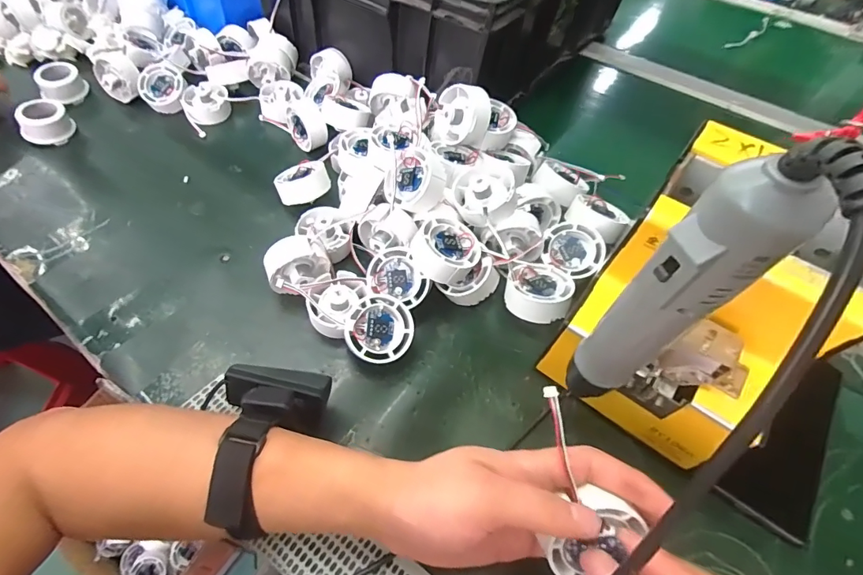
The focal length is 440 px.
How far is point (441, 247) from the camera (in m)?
0.357
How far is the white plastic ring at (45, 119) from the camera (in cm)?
52.2
